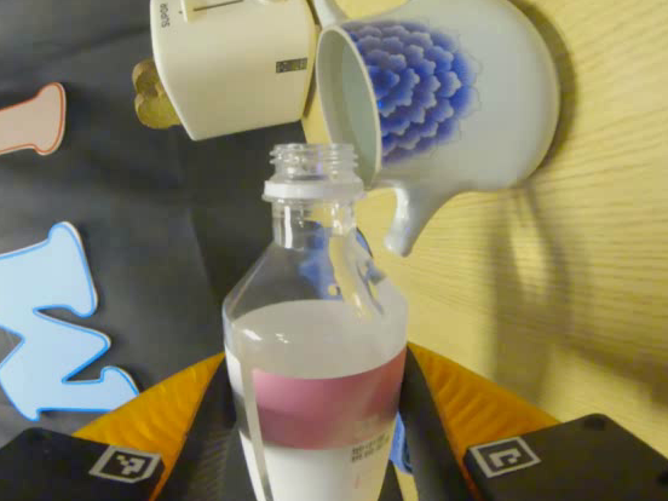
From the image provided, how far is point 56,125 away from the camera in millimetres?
476

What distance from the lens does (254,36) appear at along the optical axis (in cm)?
28.2

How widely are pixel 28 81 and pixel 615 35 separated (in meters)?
0.769

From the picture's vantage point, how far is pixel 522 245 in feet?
0.545

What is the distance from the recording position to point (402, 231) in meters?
0.138

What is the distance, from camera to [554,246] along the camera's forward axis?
0.143m

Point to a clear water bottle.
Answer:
[316, 374]

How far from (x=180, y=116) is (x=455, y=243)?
1.123 feet

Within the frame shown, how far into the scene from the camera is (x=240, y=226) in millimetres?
552

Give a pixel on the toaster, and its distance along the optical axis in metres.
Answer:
[230,53], 0.288 metres

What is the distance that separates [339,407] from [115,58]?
2.190ft

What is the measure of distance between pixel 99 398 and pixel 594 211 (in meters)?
0.684

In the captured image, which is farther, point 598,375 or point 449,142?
point 598,375

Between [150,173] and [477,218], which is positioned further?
[150,173]

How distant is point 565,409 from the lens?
16.0cm

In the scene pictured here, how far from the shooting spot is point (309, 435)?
0.349 ft

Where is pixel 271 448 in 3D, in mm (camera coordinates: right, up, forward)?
(-19, -76, 113)

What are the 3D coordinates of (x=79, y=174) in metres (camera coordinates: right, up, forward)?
(-0.393, 0.117, 0.492)

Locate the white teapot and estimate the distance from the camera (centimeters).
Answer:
(461, 105), 9.7 centimeters
